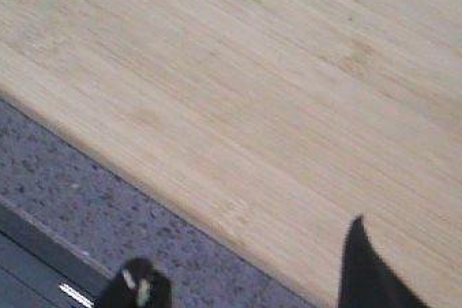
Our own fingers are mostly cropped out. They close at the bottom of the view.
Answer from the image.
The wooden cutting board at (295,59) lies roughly 9.6 inches from the fingertips.
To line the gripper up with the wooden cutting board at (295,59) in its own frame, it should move 1.0 inches right and 0.9 inches down.
